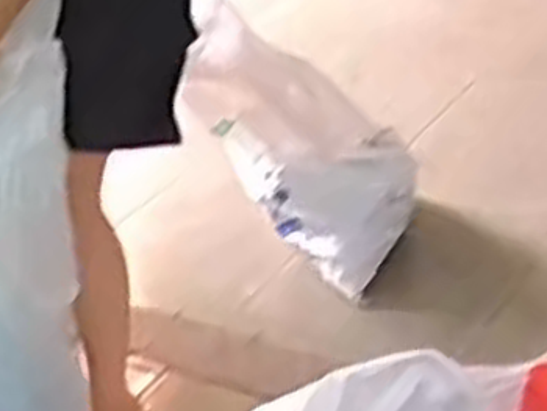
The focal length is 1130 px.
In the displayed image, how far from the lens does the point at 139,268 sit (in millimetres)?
2274

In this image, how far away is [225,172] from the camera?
208.3 cm

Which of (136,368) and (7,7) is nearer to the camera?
(7,7)

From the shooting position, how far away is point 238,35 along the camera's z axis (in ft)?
5.744

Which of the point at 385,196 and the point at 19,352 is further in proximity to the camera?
the point at 385,196

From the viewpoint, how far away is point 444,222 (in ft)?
6.813

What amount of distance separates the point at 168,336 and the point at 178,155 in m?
0.392

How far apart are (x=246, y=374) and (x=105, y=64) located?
0.670 m

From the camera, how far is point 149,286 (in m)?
2.311

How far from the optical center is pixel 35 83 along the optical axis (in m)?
1.160

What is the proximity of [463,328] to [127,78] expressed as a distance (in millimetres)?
885

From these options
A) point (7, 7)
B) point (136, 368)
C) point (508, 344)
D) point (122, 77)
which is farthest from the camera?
point (508, 344)

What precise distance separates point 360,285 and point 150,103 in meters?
0.713

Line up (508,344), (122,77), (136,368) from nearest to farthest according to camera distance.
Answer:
(122,77) → (136,368) → (508,344)

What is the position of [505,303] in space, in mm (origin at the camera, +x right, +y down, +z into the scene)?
(413, 177, 2060)

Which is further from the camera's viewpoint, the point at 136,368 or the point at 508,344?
the point at 508,344

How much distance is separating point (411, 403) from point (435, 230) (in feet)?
2.624

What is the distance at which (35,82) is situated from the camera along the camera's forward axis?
1.160m

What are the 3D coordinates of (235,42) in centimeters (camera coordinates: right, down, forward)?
(-6.0, -25.1, 175.6)

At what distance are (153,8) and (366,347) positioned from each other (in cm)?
75.0

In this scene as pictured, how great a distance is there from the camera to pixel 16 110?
1.149 metres

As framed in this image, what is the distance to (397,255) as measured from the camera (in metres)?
2.069

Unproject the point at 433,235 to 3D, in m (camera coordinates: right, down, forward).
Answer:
(0.287, 0.054, 2.070)
